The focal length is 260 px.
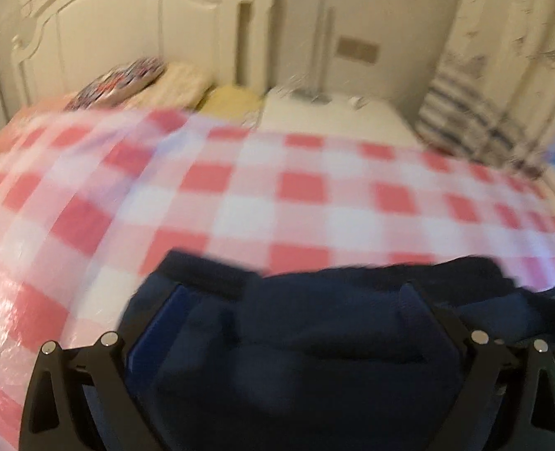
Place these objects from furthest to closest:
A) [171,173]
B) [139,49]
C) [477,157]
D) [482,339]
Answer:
1. [139,49]
2. [477,157]
3. [171,173]
4. [482,339]

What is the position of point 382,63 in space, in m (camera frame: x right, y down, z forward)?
(0.423, -0.664, 0.831)

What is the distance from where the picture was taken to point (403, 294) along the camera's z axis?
10.4 centimetres

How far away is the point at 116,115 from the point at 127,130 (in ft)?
0.16

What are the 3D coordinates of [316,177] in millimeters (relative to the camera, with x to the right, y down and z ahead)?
(47, -57, 300)

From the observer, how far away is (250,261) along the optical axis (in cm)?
21.6

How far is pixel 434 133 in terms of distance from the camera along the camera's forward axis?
0.71 m

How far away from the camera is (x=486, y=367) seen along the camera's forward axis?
0.05m

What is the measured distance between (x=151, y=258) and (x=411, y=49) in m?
1.14

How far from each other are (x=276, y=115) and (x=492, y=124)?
68.2 cm

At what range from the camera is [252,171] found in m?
0.30

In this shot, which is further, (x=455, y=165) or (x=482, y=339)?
(x=455, y=165)

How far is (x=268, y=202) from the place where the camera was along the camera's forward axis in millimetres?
265

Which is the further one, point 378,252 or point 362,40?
point 362,40

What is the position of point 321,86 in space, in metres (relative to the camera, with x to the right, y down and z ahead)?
(0.177, -0.574, 0.933)

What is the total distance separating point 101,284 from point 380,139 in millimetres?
756

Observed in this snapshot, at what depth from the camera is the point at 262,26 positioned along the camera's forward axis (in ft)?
2.34

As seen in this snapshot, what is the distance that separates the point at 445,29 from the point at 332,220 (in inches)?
43.21

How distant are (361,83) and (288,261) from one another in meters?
0.99

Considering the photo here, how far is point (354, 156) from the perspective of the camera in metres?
0.34

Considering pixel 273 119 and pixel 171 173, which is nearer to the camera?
pixel 171 173

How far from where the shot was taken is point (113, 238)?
0.704ft

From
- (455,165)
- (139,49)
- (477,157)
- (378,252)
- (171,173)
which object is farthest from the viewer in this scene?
(139,49)
